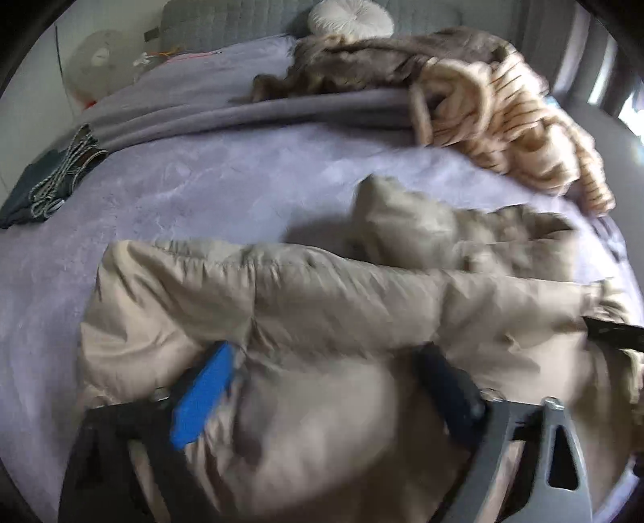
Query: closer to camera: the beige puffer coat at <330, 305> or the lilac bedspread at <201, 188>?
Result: The beige puffer coat.
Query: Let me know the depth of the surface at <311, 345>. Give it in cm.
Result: Roughly 11.4 centimetres.
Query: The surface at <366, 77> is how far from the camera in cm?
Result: Roughly 23.8 centimetres.
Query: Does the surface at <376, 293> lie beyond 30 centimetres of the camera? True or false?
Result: False.
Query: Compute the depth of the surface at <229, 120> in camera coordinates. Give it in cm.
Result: Roughly 28.4 centimetres.
